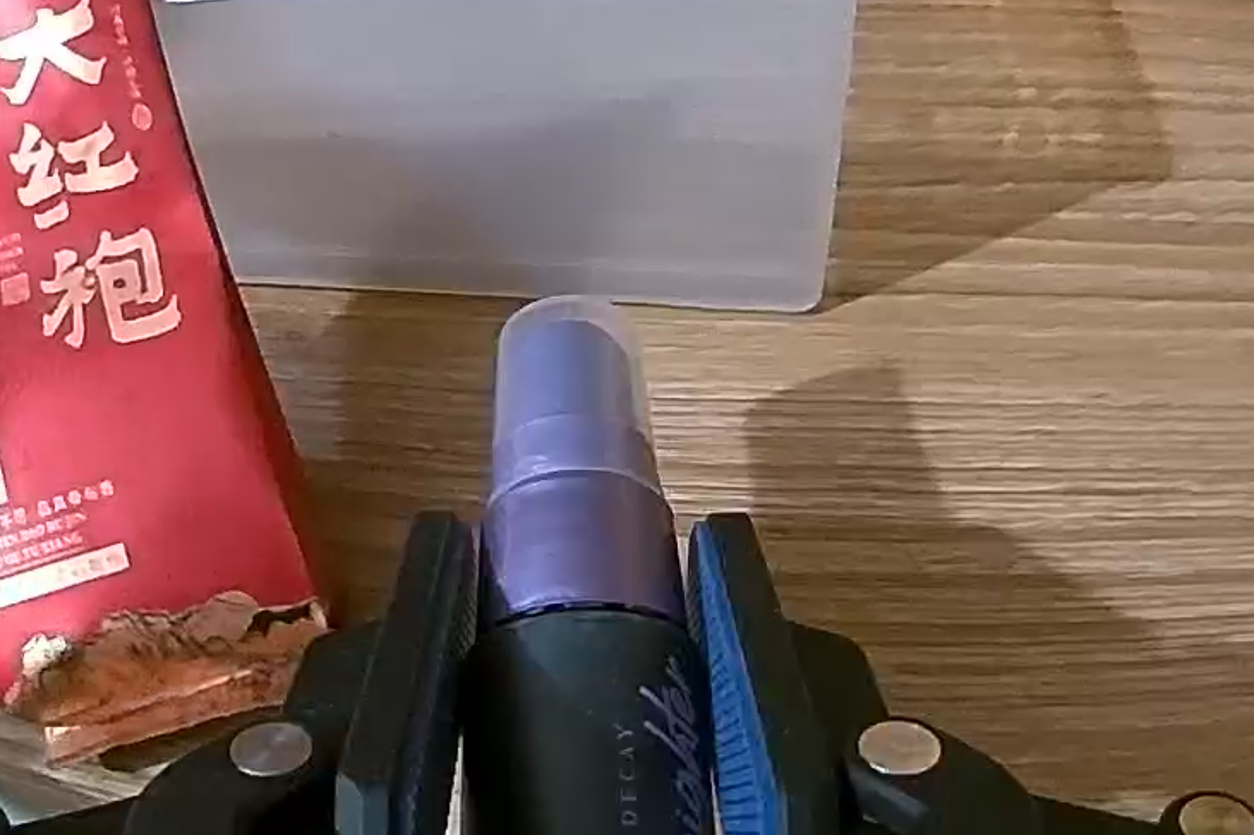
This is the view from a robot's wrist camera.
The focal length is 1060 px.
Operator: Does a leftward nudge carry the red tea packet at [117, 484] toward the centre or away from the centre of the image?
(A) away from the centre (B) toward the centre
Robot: (A)
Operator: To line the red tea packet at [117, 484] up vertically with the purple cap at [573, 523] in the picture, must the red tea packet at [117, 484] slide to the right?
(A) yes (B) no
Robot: (A)
